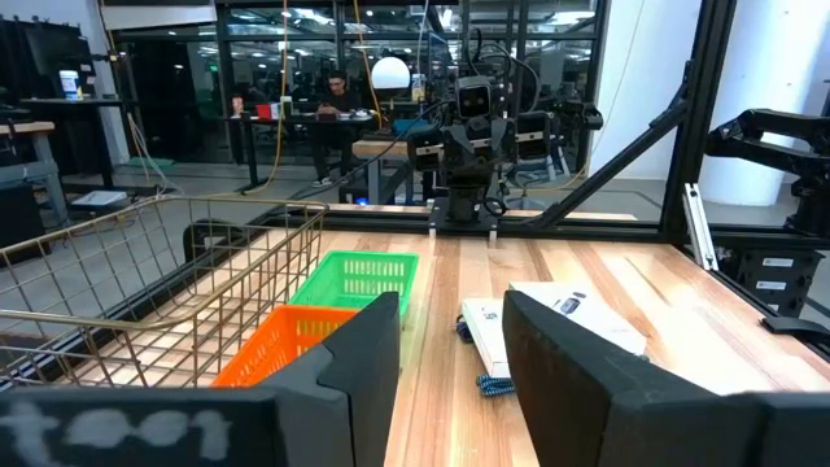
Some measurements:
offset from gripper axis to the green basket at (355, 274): left 9.0cm, down 16.8cm
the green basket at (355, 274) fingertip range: 42.9cm
